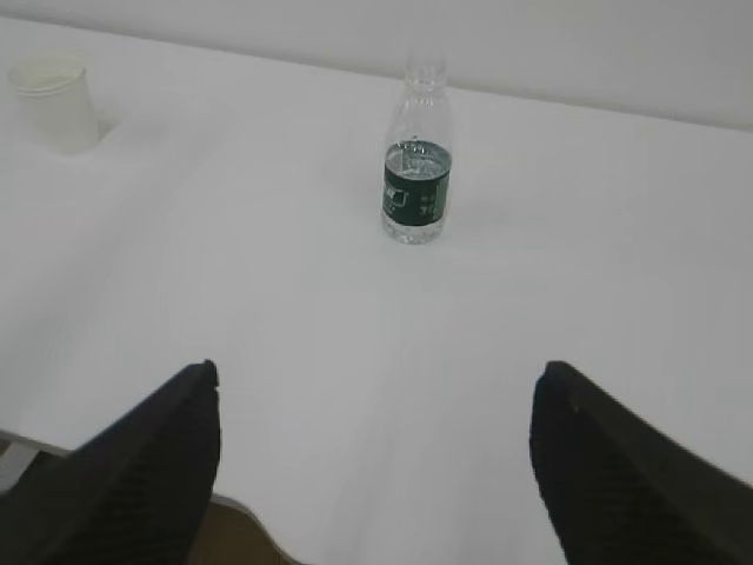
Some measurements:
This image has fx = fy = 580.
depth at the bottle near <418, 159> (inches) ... 18.7
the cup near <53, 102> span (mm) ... 116
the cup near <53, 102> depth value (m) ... 0.585
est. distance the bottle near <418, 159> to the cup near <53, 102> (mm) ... 383
